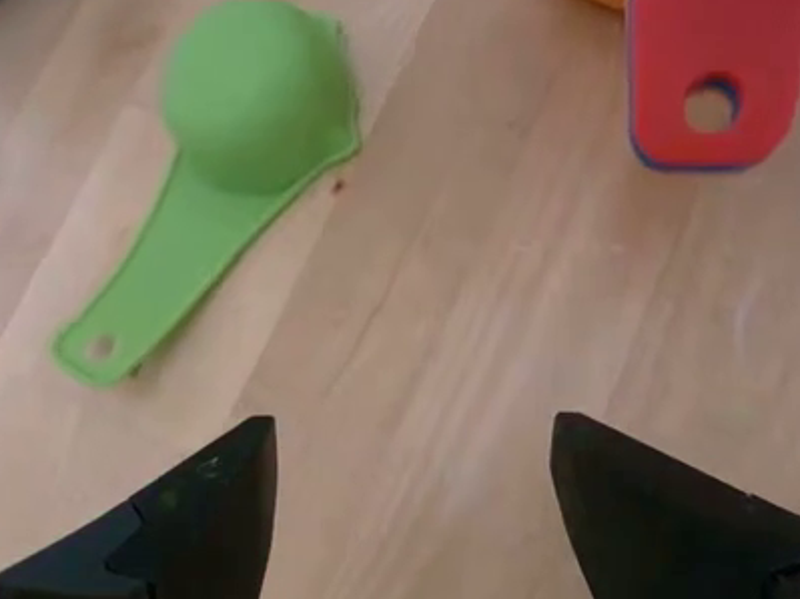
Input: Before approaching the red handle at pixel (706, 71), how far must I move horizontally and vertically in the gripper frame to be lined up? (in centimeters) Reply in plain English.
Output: The in-plane displacement from the gripper axis to the red handle at pixel (706, 71) amounts to 6 cm right and 6 cm up.
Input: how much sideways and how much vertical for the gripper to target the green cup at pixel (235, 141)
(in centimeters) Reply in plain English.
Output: In its own frame, the gripper should go toward the green cup at pixel (235, 141) by 5 cm left and 4 cm up.
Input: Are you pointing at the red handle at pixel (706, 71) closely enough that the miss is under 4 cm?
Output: no
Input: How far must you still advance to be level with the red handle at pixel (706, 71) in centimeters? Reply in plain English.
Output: In the gripper's forward direction, the gap from the tips to the red handle at pixel (706, 71) measures 4 cm.
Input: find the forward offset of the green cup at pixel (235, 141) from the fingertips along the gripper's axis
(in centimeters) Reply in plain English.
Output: Measured along the approach axis, the fingertips are short of the green cup at pixel (235, 141) by 10 cm.
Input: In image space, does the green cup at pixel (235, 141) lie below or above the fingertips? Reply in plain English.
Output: In the frame, the green cup at pixel (235, 141) is above the fingertips.
